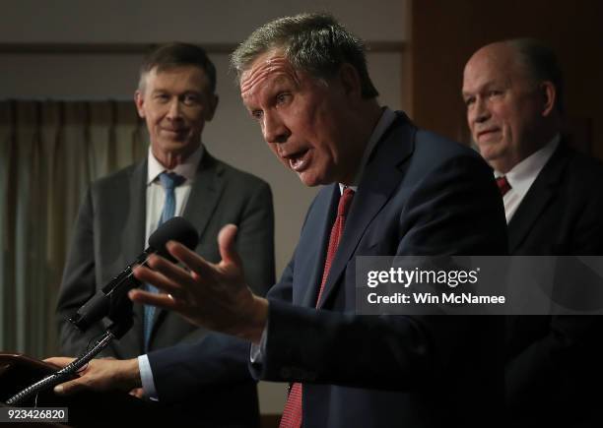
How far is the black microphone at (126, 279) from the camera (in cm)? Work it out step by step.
Edge pixels: (190, 222), (82, 331)
Physical size across the view ≈ 24.9 cm
Apparent size = √((190 − 82)² + (331 − 222)²) = 153 px
Focal length ≈ 1880 px
Depth = focal length × physical size ÷ apparent size = 1880 × 24.9 ÷ 153 = 306.0 cm
